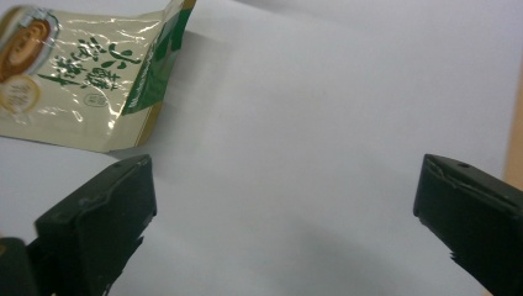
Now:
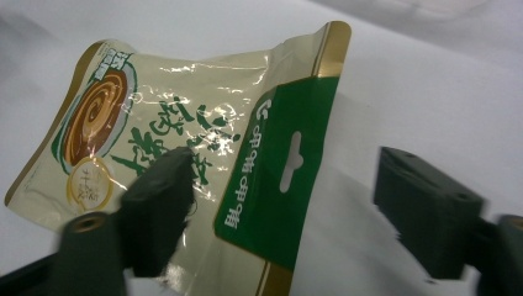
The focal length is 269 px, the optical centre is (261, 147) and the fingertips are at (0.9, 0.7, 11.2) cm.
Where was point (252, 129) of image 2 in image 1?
[148, 53]
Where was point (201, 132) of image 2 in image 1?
[112, 59]
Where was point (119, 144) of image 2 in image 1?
[44, 67]
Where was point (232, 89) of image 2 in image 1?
[135, 33]
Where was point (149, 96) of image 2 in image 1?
[70, 36]
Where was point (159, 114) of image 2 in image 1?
[78, 47]
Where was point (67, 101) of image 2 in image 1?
out of view
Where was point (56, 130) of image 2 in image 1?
out of view
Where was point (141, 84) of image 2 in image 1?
[62, 28]
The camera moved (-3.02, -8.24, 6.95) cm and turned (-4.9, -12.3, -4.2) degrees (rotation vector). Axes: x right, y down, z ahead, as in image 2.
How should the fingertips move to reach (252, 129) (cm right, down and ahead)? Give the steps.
Match in image 1: (148, 53)
Lens distortion: small
With the camera's turn undone = (148, 53) rotated by (4.9, 12.3, 4.2) degrees = (216, 27)
Shift in y = 27 - 129 = -102 px
Pixels from centre = 27 - 147 = -120 px
Depth = (focal length * move down - pixels from centre * move ahead) / shift = (269 * (-8.24) - (-120) * 6.95) / (-102) = (-2216.56 - (-834)) / (-102) = -1382.56 / (-102) = 13.6 cm
Right of the camera = (x - centre x) * depth / focal length = (252 - 261) * 13.6 / 269 = -0.5 cm
Down from the camera = (y - centre y) * depth / focal length = (129 - 147) * 13.6 / 269 = -0.9 cm
From the fingertips = (right, down, depth) - fingertips = (-0.5, -0.9, 13.6) - (0.9, 0.7, 11.2) = (-1.4, -1.6, 2.4) cm
Between the fingers? no
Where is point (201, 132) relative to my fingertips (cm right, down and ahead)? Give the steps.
Match in image 1: (112, 59)
Lens distortion: small
With the camera's turn undone = (112, 59) rotated by (4.9, 12.3, 4.2) degrees = (184, 33)
Shift in y = 33 - 132 = -99 px
Pixels from centre = 33 - 147 = -114 px
Depth = (focal length * move down - pixels from centre * move ahead) / shift = (269 * (-8.24) - (-114) * 6.95) / (-99) = (-2216.56 - (-792.3)) / (-99) = -1424.26 / (-99) = 14.4 cm
Right of the camera = (x - centre x) * depth / focal length = (201 - 261) * 14.4 / 269 = -3.2 cm
Down from the camera = (y - centre y) * depth / focal length = (132 - 147) * 14.4 / 269 = -0.8 cm
From the fingertips = (right, down, depth) - fingertips = (-3.2, -0.8, 14.4) - (0.9, 0.7, 11.2) = (-4.1, -1.5, 3.2) cm
Between the fingers? no
